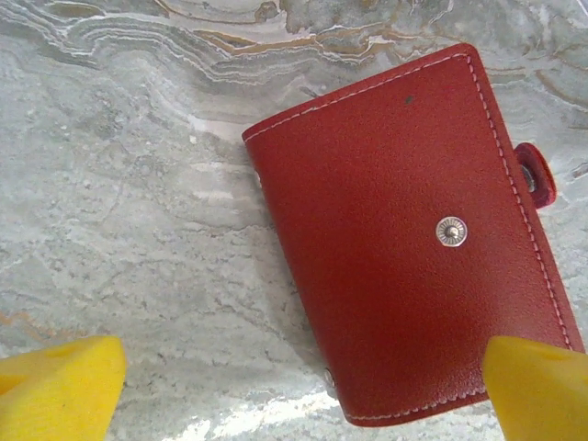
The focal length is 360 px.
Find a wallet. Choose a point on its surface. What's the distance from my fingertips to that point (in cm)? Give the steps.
Where the fingertips would meet: at (303, 356), depth ≈ 9.3 cm
Wallet: at (402, 197), depth ≈ 10.9 cm
Forward = object depth - fingertip depth = 10.9 - 9.3 = 1.6 cm
Right of the fingertips ≈ 3.0 cm
Down from the fingertips ≈ -4.2 cm
Distance = sqrt(forward^2 + right^2 + down^2) = sqrt(1.6^2 + 3.0^2 + (-4.2)^2) = 5.4 cm
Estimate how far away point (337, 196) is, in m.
0.113
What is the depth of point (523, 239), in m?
0.105
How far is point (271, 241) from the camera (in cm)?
13.1
